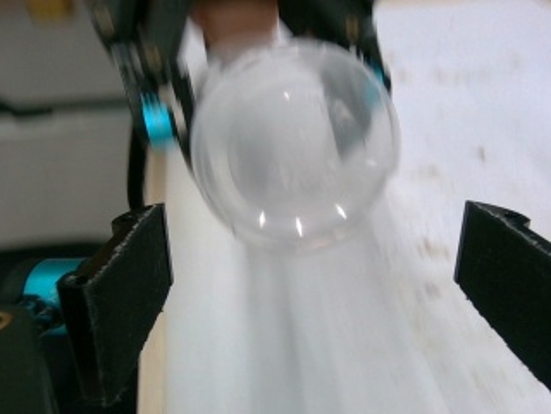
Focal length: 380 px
* **distance from camera to the spot at column 179, row 252 (cm):** 25.4
* **the spot at column 71, row 73 depth (from camera) (cm):** 153.9
* **farther object (the spot at column 402, row 18 | the spot at column 162, row 282):** spot at column 402, row 18
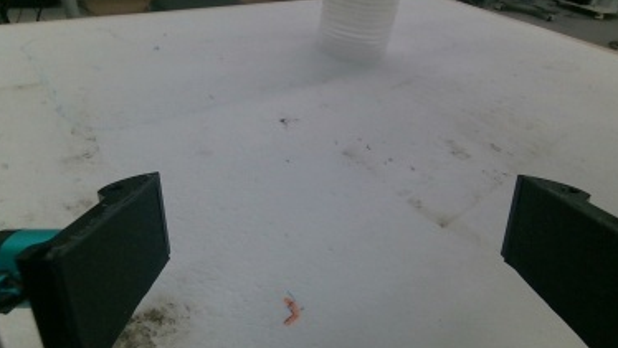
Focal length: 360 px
* **distance from camera to the spot at column 205, row 248 (cm):** 15.3
* **the spot at column 98, row 131 depth (from camera) (cm):** 20.9
* **farther object (the spot at column 28, row 50 | the spot at column 470, row 183):** spot at column 28, row 50
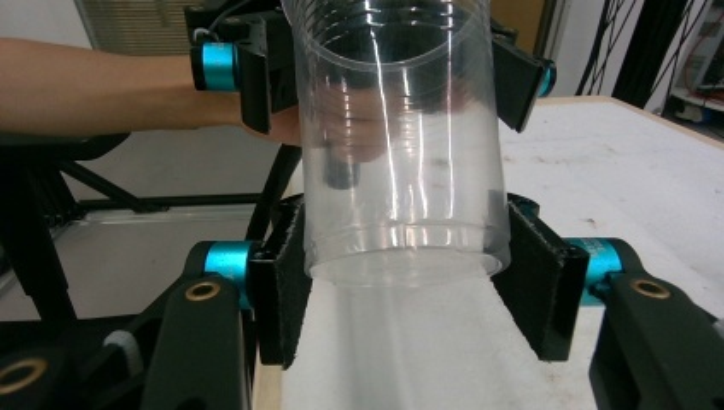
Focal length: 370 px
* **distance from camera to the spot at column 69, row 245 (cm):** 123.6
* **the spot at column 91, row 151 depth (from camera) (cm):** 37.5
* **farther object (the spot at column 345, row 69 | the spot at column 398, row 378):** spot at column 398, row 378
